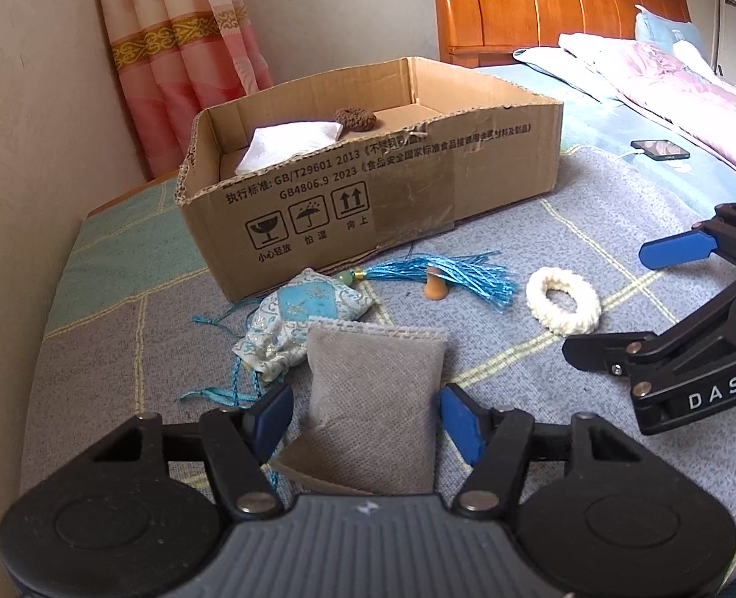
please estimate depth for the surface at <528, 536>
Tell me briefly.
Approximately 0.049 metres.

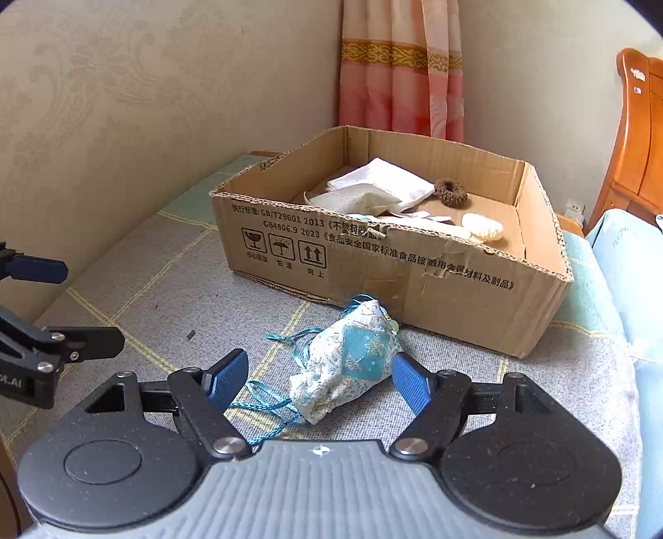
please estimate depth for the surface at <271, 527>
Tell me briefly.
Approximately 0.036 metres.

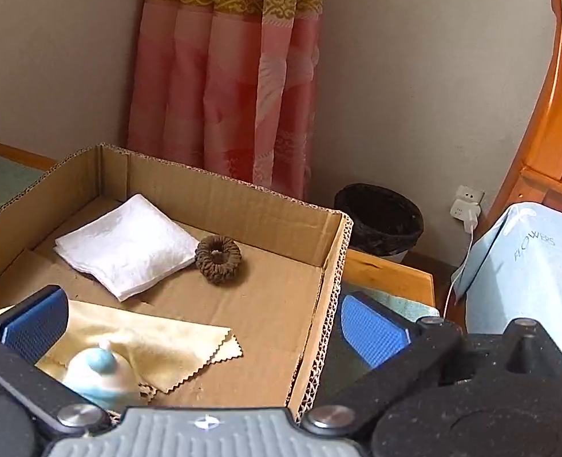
please estimate depth for the surface at <423, 77>
Tell me briefly.
Approximately 1.041 metres.

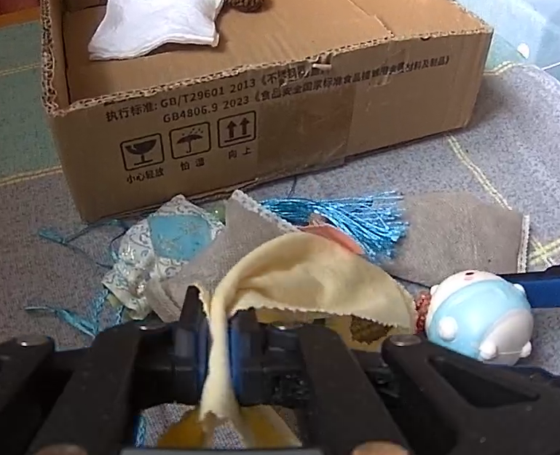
please estimate depth for the surface at <198, 109>
Tell me briefly.
Approximately 0.245 metres.

